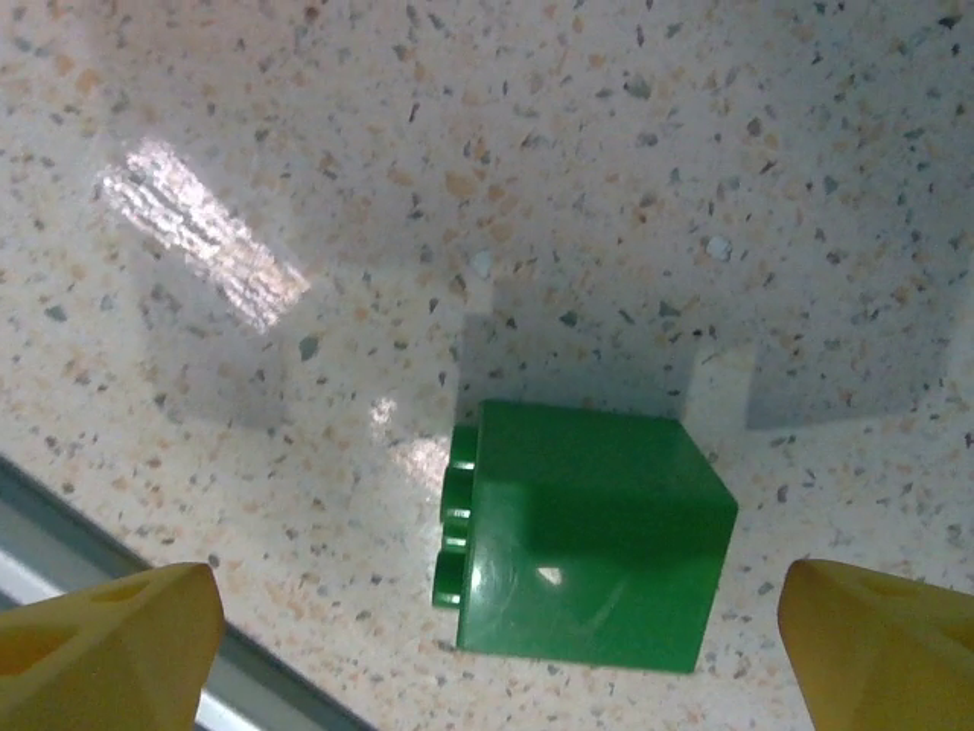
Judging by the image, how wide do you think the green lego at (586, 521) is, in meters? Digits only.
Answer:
0.042
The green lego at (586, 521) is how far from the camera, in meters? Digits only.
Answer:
0.086
